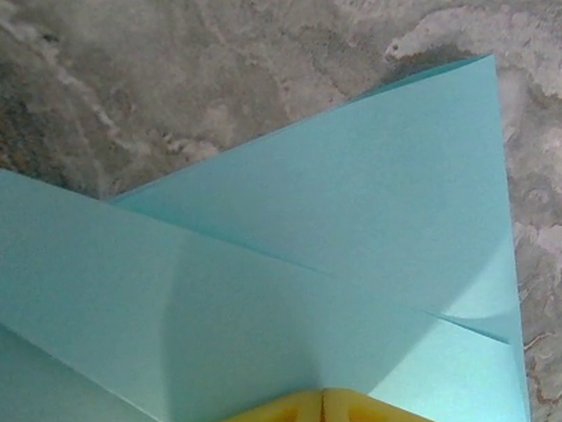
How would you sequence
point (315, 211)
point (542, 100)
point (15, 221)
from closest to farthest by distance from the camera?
point (15, 221), point (315, 211), point (542, 100)

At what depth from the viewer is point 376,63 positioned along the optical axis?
8.4 centimetres

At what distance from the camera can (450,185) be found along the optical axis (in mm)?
96

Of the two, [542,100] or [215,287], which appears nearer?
[215,287]

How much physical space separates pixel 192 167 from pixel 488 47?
0.061 m

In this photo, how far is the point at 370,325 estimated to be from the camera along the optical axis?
0.305 ft

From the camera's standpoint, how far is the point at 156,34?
65 millimetres

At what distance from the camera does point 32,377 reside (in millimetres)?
66

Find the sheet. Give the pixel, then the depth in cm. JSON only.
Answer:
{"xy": [277, 270], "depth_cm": 8.0}

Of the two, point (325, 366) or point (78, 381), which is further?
point (325, 366)

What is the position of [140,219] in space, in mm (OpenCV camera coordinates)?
(-17, 1, 68)

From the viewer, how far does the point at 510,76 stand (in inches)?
4.02

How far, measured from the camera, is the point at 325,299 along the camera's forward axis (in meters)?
0.086

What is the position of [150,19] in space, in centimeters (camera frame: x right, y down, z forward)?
(-1.5, -2.3, 6.4)

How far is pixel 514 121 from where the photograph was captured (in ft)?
0.348

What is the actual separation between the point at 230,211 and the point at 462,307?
5.6cm
